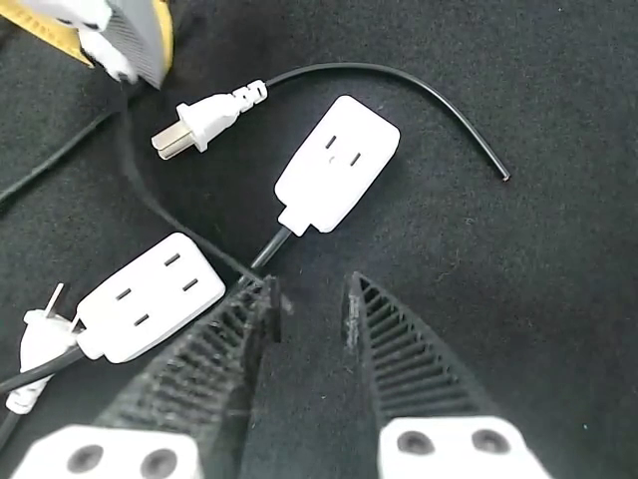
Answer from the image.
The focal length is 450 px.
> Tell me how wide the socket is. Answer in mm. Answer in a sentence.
The socket measures 31 mm across.
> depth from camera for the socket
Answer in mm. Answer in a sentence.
Relative to the camera, the socket sits at a depth of 174 mm.
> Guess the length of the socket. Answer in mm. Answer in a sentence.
In the real world, the longest dimension of the socket is about 56 mm.
